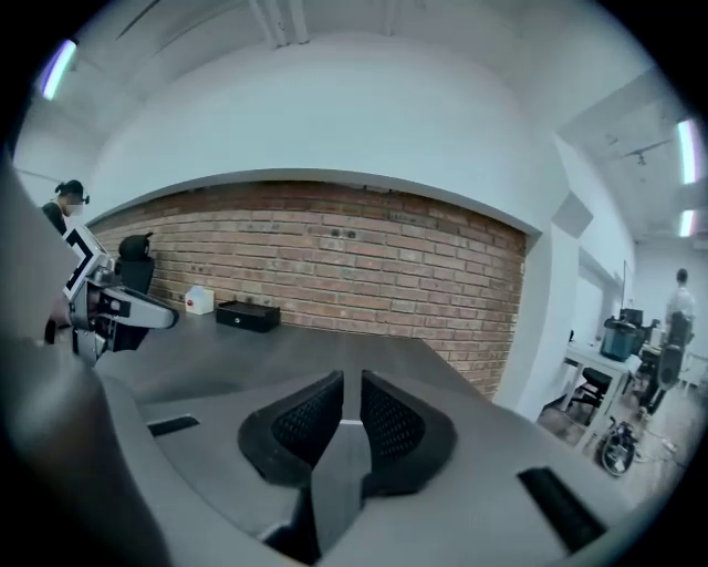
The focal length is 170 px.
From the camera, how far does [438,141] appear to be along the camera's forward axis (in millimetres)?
576

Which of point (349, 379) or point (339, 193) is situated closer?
point (349, 379)

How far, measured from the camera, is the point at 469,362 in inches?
31.16

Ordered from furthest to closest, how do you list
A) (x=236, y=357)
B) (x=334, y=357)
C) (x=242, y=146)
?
(x=242, y=146) > (x=334, y=357) > (x=236, y=357)

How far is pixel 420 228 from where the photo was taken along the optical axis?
74.0 centimetres

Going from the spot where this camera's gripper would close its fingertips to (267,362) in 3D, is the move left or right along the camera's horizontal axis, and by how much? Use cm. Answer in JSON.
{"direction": "left", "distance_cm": 23.6}

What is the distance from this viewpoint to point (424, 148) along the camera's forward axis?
0.579 m

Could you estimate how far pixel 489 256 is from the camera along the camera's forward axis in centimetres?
75.7

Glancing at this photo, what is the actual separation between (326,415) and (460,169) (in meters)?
0.928

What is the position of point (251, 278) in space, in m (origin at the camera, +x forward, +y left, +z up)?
(0.734, 0.495, 0.037)

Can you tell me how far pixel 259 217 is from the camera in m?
0.718

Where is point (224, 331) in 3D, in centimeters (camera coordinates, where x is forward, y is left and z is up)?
(53.6, 50.1, -17.6)

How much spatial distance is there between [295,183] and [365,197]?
0.347 meters

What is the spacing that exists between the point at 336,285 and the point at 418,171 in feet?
1.993

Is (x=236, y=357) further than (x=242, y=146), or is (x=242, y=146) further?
(x=242, y=146)

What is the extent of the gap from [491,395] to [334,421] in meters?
1.365

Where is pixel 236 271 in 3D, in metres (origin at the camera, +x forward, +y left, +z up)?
(0.730, 0.587, 0.071)

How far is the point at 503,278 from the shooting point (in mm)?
767

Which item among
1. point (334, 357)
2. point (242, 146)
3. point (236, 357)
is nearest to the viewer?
point (236, 357)

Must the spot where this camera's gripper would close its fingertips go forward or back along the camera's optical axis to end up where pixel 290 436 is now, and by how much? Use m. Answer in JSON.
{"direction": "back", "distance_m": 0.048}

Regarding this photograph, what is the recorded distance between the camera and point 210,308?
2.289 ft

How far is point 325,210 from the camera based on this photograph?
725mm

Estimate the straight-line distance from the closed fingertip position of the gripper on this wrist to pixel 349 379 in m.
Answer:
0.351

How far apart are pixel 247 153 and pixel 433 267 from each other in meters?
1.029

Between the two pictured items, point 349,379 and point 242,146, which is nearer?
point 349,379

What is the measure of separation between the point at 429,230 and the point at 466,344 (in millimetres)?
639

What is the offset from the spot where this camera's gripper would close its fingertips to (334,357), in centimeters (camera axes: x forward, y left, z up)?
(40.6, 5.5, -17.6)
